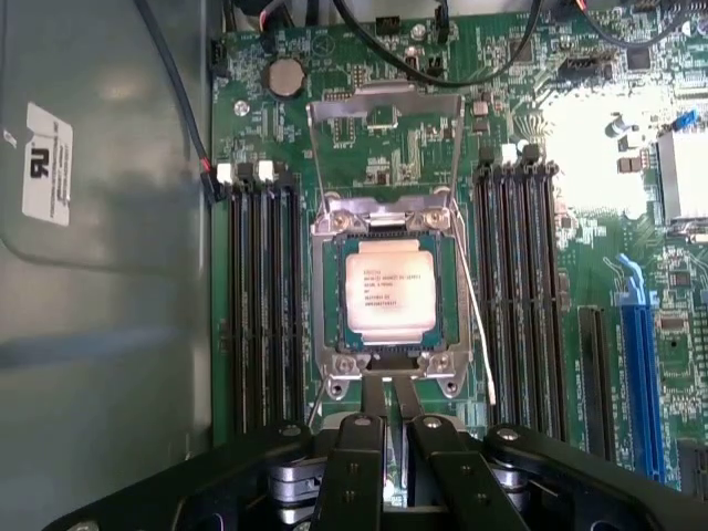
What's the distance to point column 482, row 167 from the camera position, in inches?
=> Roughly 8.0in.
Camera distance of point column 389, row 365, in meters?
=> 0.210m from the camera.
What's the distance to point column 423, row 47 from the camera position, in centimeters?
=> That's 22.6cm.
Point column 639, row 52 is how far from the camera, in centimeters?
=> It's roughly 21.8cm from the lens.
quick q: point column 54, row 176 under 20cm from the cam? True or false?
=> True.
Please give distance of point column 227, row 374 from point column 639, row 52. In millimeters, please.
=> About 265mm.
